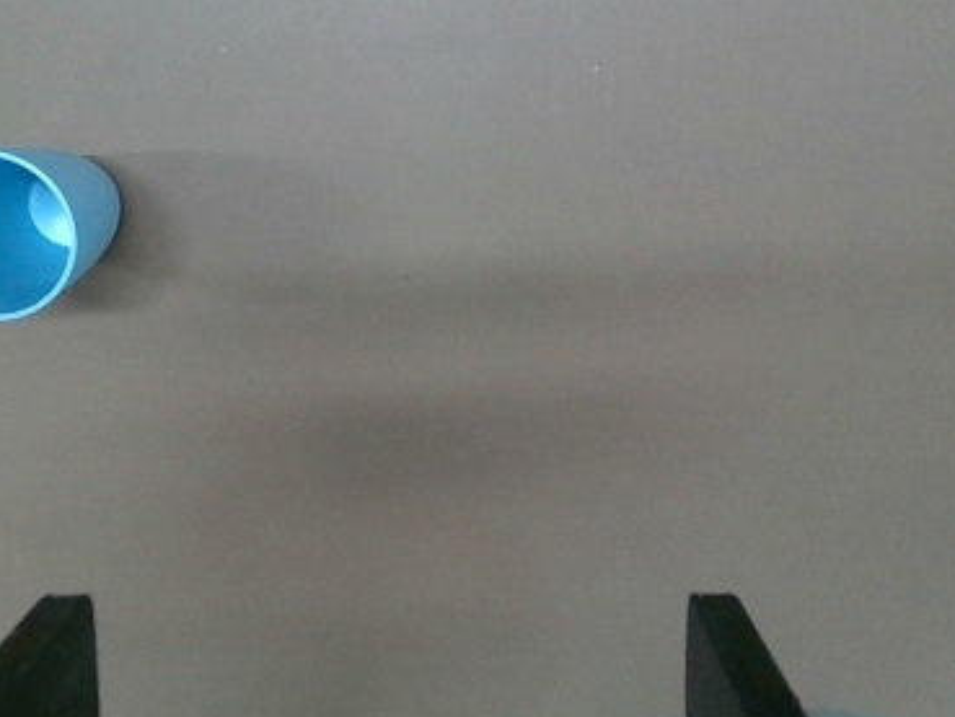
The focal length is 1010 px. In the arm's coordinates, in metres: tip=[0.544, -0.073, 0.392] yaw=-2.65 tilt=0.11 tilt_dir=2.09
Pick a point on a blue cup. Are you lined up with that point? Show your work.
Blue cup: at (3, 226)
Where the gripper would land: (437, 208)
Gap right in the picture ~ -0.228 m
Gap up in the picture ~ 0.001 m
Picture right, in the arm's axes = (cos(yaw), sin(yaw)) = (cos(-2.65), sin(-2.65)) = (-0.882, -0.472)
Picture up, in the arm's axes = (-sin(yaw), cos(yaw)) = (0.472, -0.882)
Move = gap right * picture right + gap up * picture up = -0.228 * (-0.882, -0.472) + 0.001 * (0.472, -0.882) = (0.202, 0.107) m
Goal = tip + move = (0.544, -0.073) + (0.202, 0.107) = (0.746, 0.034) m
Length of the move = sqrt(0.202**2 + 0.107**2) = 0.229 m
Lined up (within 0.02 m)? 0.229 >= 0.02, so no
